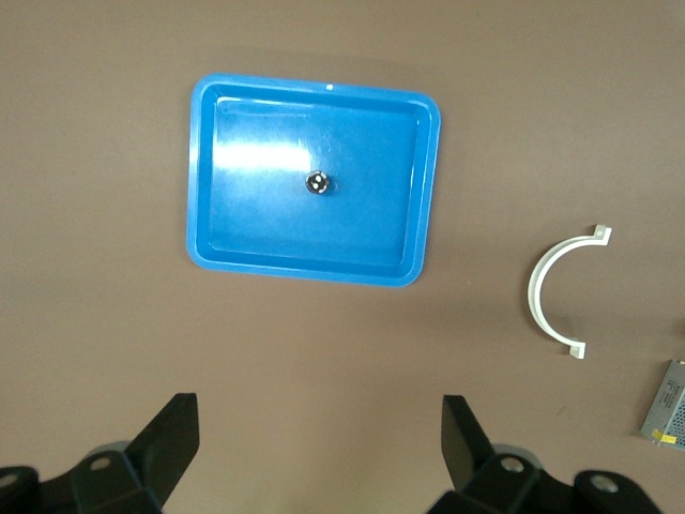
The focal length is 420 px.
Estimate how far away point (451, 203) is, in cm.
59.8
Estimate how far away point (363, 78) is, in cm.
56.9
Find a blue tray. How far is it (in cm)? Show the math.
Location: (274, 141)
Edges: (189, 169), (430, 191)
Size in pixels = √((430 - 189)² + (191 - 169)²) = 242 px
Physical size ≈ 33.2 cm
Depth = focal length · physical size / size in pixels = 420 · 33.2 / 242 = 57.6 cm
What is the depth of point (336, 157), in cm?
58.5
